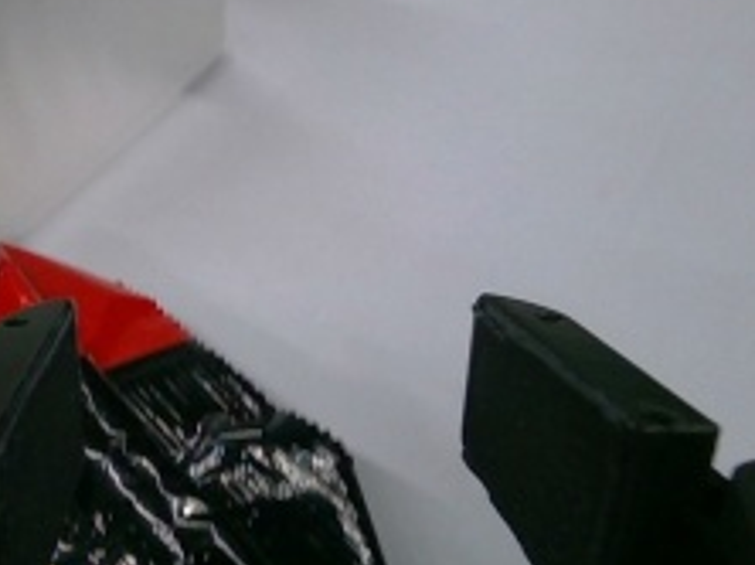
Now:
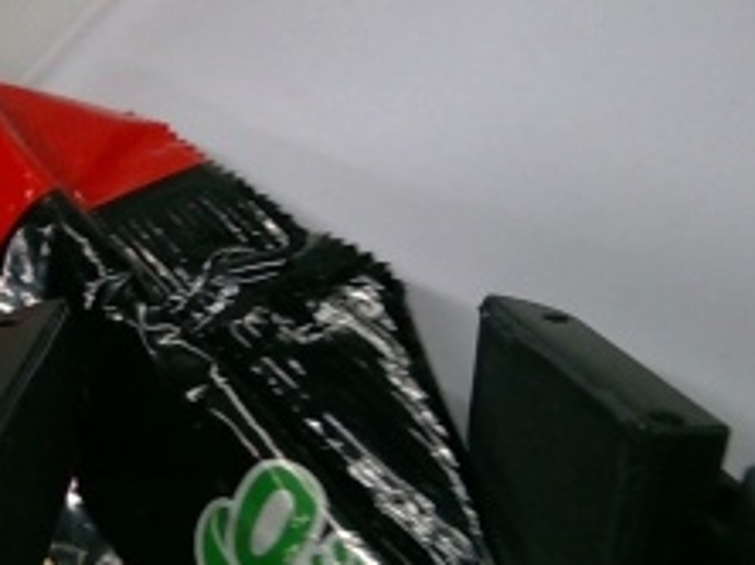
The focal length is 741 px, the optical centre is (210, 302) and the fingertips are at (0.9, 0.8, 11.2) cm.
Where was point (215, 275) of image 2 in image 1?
[206, 436]
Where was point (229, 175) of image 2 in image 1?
[211, 353]
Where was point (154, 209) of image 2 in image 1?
[154, 375]
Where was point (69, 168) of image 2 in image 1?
[83, 333]
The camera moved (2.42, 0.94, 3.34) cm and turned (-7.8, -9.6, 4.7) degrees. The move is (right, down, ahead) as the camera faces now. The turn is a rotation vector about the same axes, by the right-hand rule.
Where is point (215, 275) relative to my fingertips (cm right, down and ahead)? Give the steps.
In image 1: (206, 436)
Lens distortion: small
With the camera's turn undone = (206, 436) rotated by (7.8, 9.6, -4.7) degrees = (337, 330)
Disparity in x = 337 - 215 = 122 px
Pixels from centre = 337 - 210 = 127 px
Depth = (focal length · move right - pixels from centre · move ahead) / disparity = (741 · 2.42 - 127 · 3.34) / 122 = (1793.22 - 424.18) / 122 = 1369.04 / 122 = 11.2 cm
Right of the camera = (x - centre x) · depth / focal length = (215 - 210) · 11.2 / 741 = 0.1 cm
Down from the camera = (y - centre y) · depth / focal length = (275 - 302) · 11.2 / 741 = -0.4 cm
Offset = (right, down, depth) - fingertips = (0.1, -0.4, 11.2) - (0.9, 0.8, 11.2) = (-0.8, -1.2, 0.0) cm
Between the fingers? maybe
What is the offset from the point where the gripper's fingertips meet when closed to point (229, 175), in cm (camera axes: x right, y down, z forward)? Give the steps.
In image 1: (211, 353)
Lens distortion: small
With the camera's turn undone = (211, 353) rotated by (7.8, 9.6, -4.7) degrees = (336, 246)
Disparity in x = 336 - 229 = 107 px
Pixels from centre = 336 - 210 = 126 px
Depth = (focal length · move right - pixels from centre · move ahead) / disparity = (741 · 2.42 - 126 · 3.34) / 107 = (1793.22 - 420.84) / 107 = 1372.38 / 107 = 12.8 cm
Right of the camera = (x - centre x) · depth / focal length = (229 - 210) · 12.8 / 741 = 0.3 cm
Down from the camera = (y - centre y) · depth / focal length = (175 - 302) · 12.8 / 741 = -2.2 cm
Offset = (right, down, depth) - fingertips = (0.3, -2.2, 12.8) - (0.9, 0.8, 11.2) = (-0.6, -3.0, 1.6) cm
Between the fingers? no
